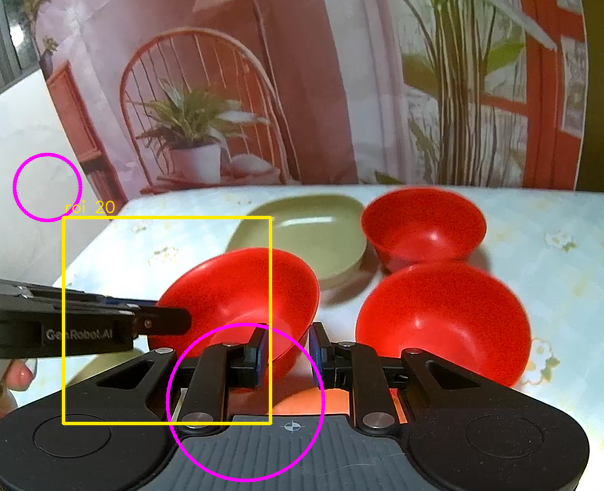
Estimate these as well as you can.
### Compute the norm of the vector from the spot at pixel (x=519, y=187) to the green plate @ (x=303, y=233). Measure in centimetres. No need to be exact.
35 centimetres.

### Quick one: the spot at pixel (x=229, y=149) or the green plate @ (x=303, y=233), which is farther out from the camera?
The spot at pixel (x=229, y=149).

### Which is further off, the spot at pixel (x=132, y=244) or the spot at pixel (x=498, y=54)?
The spot at pixel (x=132, y=244).

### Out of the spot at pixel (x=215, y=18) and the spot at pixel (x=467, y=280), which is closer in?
The spot at pixel (x=467, y=280).

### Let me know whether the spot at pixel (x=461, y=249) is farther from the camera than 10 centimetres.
Yes.

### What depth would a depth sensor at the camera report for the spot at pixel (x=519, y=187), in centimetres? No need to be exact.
40 centimetres.

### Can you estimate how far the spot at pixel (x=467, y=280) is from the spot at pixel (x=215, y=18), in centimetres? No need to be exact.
52 centimetres.

